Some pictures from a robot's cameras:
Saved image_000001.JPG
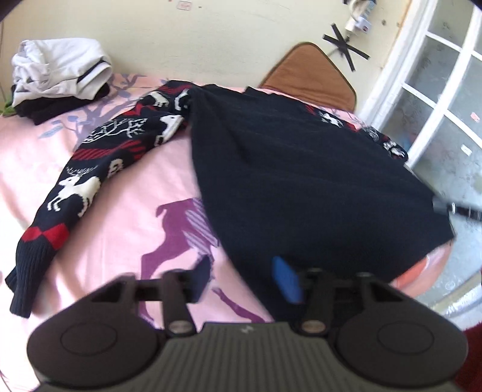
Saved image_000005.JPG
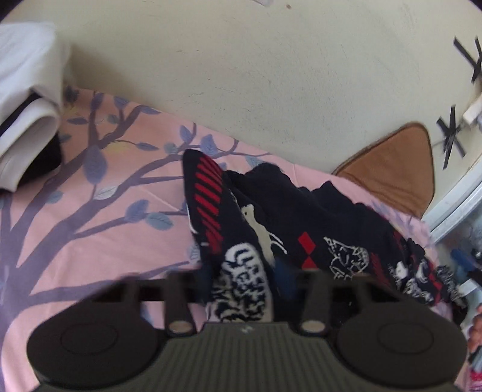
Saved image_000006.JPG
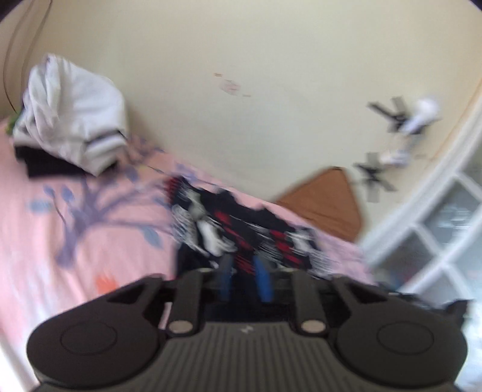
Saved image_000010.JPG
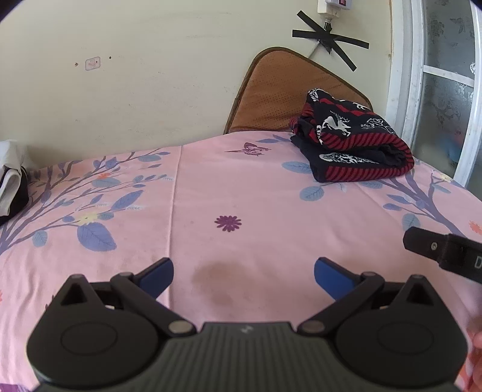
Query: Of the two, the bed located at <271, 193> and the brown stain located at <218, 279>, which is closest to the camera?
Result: the brown stain
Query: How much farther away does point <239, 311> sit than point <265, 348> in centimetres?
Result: 9.4 cm
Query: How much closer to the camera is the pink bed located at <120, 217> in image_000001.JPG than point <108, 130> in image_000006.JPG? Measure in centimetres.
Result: 10.6 cm
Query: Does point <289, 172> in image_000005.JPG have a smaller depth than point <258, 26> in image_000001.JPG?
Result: yes
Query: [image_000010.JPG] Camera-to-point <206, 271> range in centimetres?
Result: 17.4 cm
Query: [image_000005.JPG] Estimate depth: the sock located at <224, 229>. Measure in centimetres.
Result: 14.6 cm
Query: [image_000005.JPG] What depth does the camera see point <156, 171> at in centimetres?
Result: 21.2 cm
